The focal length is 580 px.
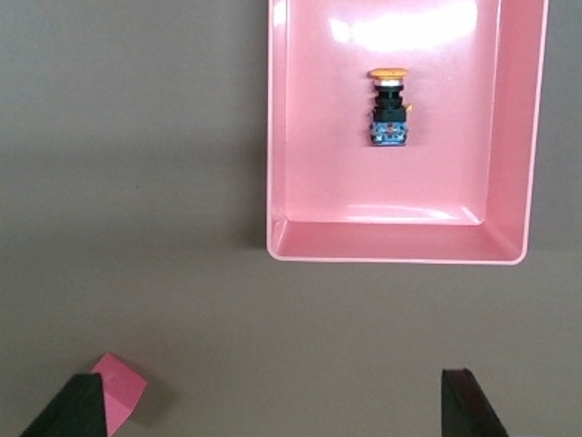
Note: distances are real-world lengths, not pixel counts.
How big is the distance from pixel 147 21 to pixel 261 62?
125 millimetres

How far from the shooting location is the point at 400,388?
2.237 ft

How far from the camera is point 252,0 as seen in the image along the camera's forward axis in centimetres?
57.2

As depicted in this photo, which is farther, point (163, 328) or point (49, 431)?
point (163, 328)

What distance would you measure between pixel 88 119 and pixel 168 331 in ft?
0.837

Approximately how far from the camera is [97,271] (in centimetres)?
66.1

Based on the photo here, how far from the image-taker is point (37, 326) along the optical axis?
2.242 feet

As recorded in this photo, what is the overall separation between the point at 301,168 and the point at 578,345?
1.241 feet

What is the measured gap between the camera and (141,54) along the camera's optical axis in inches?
23.32

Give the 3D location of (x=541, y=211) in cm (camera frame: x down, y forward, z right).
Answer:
(-0.8, 61.6, 27.3)

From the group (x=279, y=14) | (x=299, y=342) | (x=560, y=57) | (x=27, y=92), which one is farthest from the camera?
(x=299, y=342)

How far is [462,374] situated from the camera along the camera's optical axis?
5.63 inches

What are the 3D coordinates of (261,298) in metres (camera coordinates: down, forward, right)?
(0.089, 0.660, -0.033)

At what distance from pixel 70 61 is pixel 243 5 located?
0.193 m

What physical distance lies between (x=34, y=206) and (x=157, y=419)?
0.951 ft

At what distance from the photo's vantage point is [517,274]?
0.637 m

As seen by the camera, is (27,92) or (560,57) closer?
(560,57)

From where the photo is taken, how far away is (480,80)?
58.0 centimetres

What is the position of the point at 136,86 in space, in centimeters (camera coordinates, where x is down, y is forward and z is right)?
(-14.0, 60.2, -16.3)

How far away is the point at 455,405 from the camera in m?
0.137

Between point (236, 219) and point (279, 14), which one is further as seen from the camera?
point (236, 219)

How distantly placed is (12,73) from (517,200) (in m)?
0.534

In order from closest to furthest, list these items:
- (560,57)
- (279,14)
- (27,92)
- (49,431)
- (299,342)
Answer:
(49,431)
(279,14)
(560,57)
(27,92)
(299,342)
